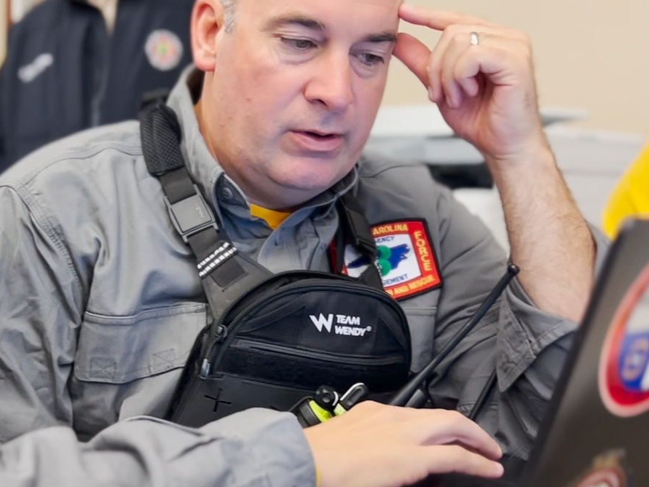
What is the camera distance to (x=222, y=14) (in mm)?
1390

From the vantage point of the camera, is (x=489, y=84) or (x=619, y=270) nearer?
(x=619, y=270)

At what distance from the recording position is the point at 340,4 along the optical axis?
130cm

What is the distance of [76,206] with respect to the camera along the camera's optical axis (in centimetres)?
123

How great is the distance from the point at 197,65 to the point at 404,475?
2.40 feet

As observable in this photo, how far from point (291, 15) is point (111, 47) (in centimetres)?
131

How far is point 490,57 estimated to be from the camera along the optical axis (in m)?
1.31

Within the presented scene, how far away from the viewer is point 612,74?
2.62 meters

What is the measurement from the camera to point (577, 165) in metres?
2.36

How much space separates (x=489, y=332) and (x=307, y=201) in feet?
0.89

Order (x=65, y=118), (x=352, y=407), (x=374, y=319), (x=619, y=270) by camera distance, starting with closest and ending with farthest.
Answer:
(x=619, y=270), (x=352, y=407), (x=374, y=319), (x=65, y=118)

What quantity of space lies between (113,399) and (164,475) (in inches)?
18.9

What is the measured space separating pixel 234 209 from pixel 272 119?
0.11m

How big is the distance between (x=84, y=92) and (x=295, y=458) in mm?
1852

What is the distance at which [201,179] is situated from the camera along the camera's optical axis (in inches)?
51.5

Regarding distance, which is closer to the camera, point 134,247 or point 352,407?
point 352,407

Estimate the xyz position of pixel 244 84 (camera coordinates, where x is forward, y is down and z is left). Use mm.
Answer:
(1333, -191, 96)

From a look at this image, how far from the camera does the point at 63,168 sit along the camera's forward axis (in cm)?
125

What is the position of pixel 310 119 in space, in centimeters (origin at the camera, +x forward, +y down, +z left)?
(130, -14, 2)

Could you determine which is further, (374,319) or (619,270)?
(374,319)

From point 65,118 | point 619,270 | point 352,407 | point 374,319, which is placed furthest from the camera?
point 65,118

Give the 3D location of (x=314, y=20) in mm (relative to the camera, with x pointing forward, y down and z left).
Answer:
(1295, -258, 13)

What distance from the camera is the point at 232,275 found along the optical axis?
121 centimetres
